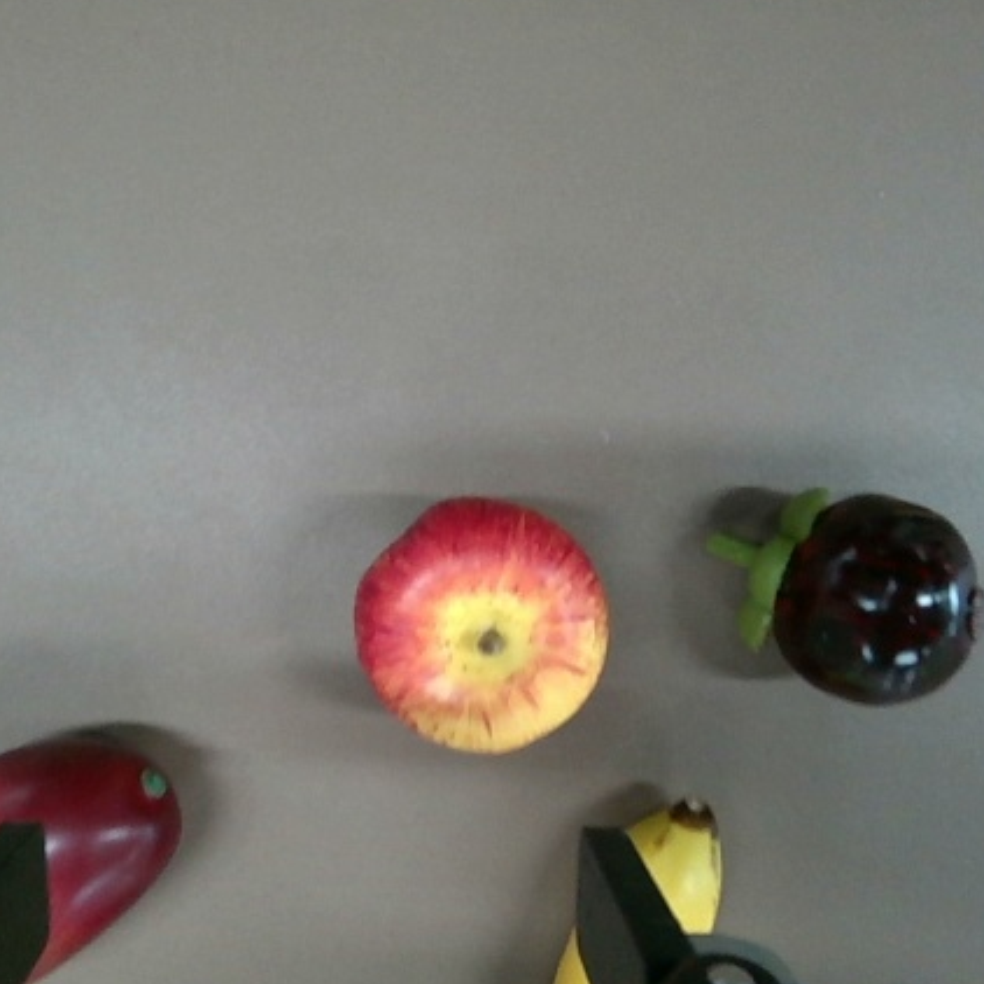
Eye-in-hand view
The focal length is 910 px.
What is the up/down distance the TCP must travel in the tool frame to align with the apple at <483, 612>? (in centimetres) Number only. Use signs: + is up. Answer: +3.4
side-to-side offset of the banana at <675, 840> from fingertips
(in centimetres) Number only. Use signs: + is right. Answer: +10.5
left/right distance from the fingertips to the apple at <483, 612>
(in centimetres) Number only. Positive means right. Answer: +4.1
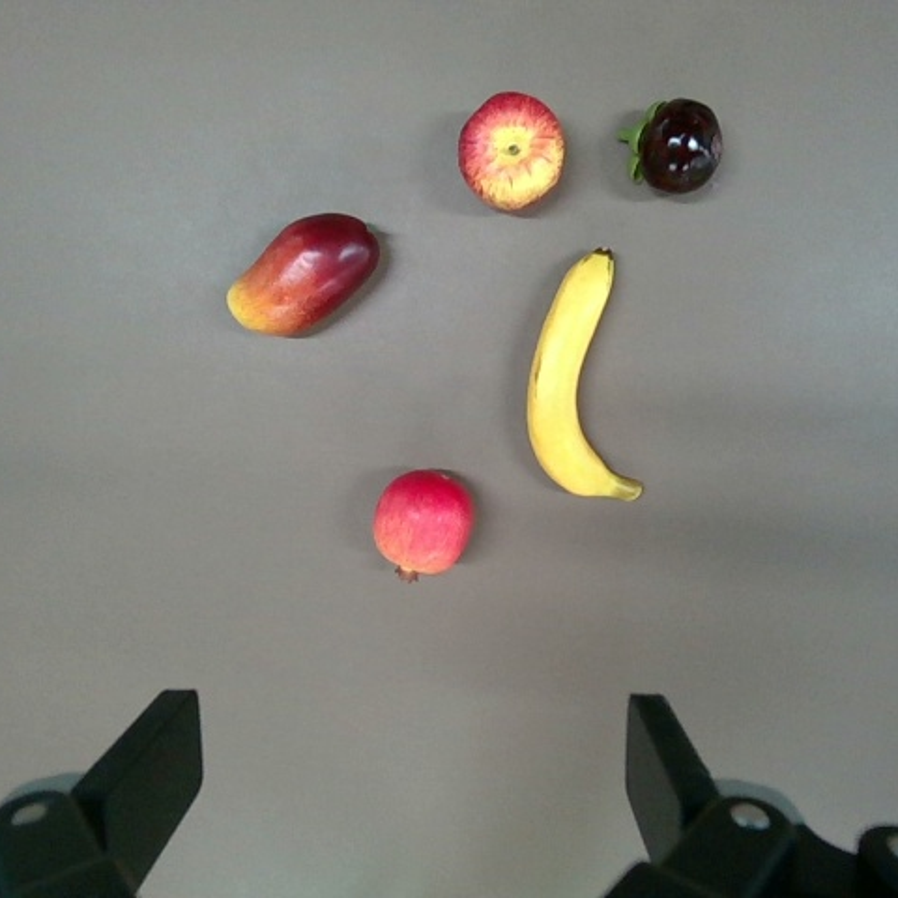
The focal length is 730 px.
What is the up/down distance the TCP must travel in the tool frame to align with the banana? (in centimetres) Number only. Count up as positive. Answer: +2.8
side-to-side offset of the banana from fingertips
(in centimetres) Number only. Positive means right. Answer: +9.2
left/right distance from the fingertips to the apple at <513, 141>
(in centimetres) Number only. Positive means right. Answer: +4.6
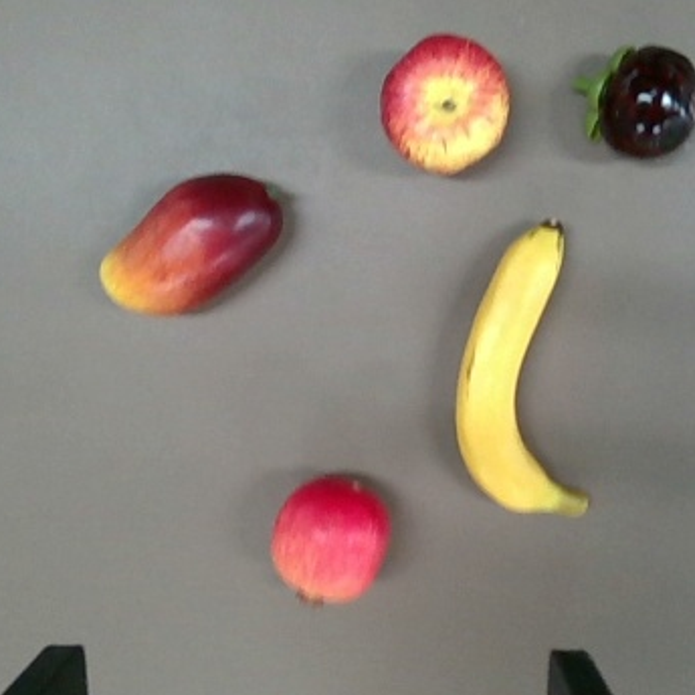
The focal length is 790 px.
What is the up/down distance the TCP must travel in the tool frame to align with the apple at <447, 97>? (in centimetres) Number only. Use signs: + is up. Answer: +20.0
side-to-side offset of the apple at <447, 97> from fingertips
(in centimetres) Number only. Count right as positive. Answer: +5.4
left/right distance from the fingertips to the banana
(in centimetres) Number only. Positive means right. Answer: +9.6
